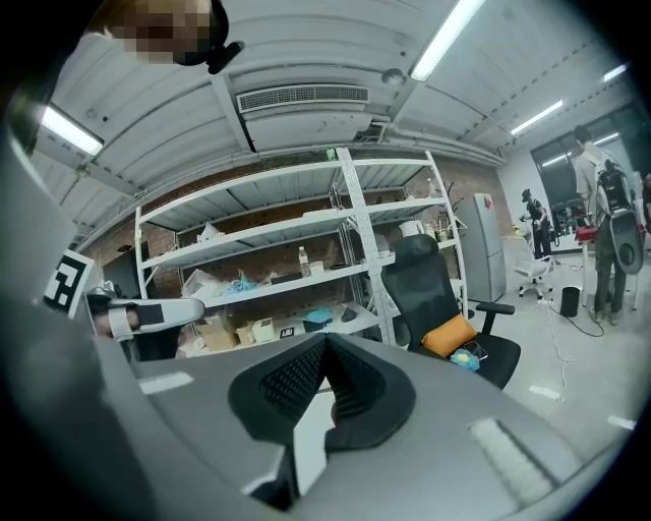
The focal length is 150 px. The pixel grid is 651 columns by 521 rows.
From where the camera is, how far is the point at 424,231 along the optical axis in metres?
1.258

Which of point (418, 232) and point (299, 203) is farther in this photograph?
point (299, 203)

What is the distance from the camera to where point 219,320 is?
912 mm

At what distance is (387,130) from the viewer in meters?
1.461

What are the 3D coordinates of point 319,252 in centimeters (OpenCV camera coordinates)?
(-8.2, -5.8, 164.9)

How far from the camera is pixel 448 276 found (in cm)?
82.9

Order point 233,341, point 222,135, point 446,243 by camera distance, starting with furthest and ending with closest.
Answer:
point 222,135 → point 446,243 → point 233,341

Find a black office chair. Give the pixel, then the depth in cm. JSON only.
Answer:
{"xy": [437, 296], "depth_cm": 78.9}

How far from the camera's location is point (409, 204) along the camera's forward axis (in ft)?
3.708

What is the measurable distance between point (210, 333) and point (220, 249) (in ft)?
2.201

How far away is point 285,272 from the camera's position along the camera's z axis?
1.595 metres

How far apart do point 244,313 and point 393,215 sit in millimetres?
1950

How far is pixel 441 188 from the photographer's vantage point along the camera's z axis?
3.883 feet

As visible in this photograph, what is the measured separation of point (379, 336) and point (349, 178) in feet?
5.007

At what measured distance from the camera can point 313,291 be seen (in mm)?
1623

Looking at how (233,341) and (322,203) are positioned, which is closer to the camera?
(233,341)

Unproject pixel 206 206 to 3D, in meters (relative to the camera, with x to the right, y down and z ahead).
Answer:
(-1.091, -0.473, 1.137)

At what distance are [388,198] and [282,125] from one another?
4.713ft
